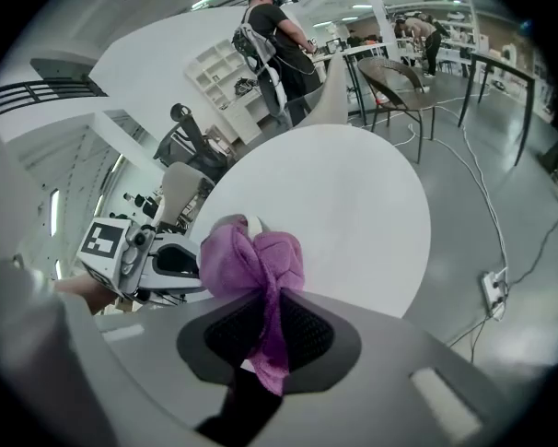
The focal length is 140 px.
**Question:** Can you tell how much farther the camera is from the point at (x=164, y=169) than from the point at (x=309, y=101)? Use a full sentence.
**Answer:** The difference in camera distance, the point at (x=164, y=169) minus the point at (x=309, y=101), is 147.6 centimeters.

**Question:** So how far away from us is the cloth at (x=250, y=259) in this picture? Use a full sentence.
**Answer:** Relative to the camera, the cloth at (x=250, y=259) sits at a depth of 9.3 centimeters.

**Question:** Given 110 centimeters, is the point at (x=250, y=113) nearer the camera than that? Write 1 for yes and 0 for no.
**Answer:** 0

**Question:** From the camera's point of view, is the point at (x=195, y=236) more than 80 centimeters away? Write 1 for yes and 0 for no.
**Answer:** 0

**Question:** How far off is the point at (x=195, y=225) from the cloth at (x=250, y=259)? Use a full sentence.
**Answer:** distance from the cloth at (x=250, y=259) to the point at (x=195, y=225) is roughly 34.4 centimeters

